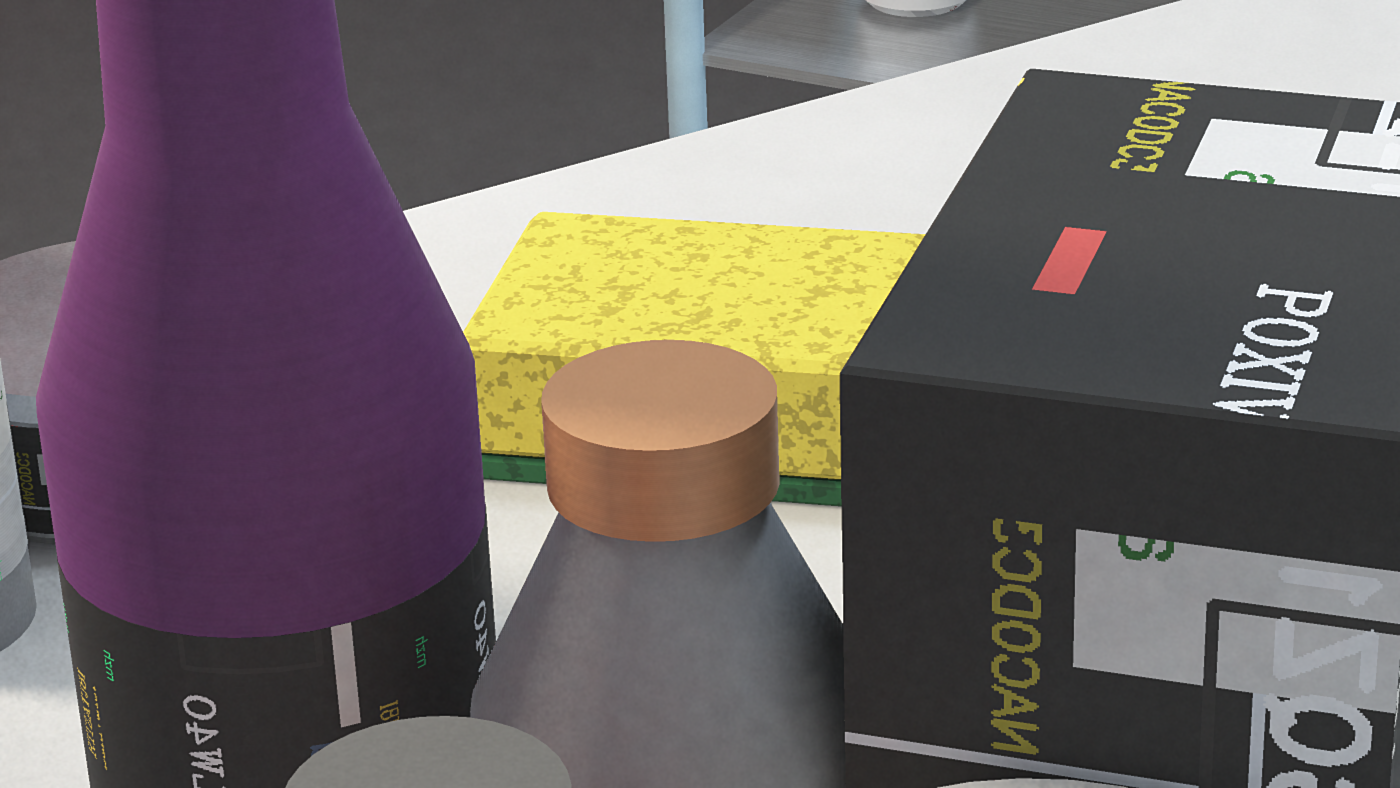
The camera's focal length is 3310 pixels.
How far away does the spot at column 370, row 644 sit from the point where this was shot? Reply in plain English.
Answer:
The camera is 44.4 cm from the spot at column 370, row 644.
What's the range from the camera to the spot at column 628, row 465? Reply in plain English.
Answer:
Somewhere near 40.8 cm.
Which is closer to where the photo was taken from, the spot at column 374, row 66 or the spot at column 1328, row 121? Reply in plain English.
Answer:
The closer one is the spot at column 1328, row 121.
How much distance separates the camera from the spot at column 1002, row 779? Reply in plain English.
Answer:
41.4 cm.
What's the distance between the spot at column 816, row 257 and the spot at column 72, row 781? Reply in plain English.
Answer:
About 20.6 cm.
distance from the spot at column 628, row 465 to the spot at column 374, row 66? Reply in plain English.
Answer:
It's about 266.3 cm.
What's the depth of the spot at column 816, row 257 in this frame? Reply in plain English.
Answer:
That's 72.3 cm.
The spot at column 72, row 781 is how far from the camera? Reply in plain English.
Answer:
Approximately 61.4 cm.
